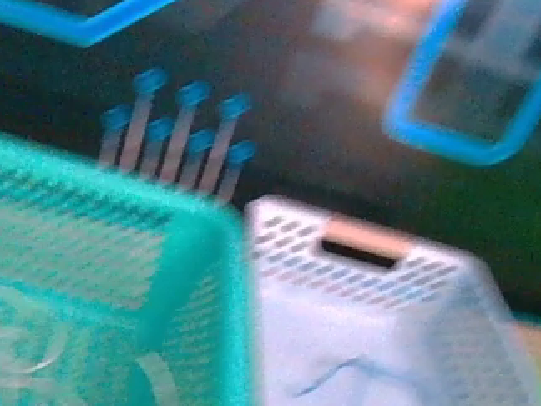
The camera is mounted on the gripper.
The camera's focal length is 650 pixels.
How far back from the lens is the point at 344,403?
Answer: 48.3 cm
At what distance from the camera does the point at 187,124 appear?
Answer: 56.7 cm
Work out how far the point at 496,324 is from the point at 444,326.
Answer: 6.9 cm
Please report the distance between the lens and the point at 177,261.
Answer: 45.6 cm
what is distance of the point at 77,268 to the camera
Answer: 45.5 cm
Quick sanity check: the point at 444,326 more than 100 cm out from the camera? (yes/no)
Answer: no
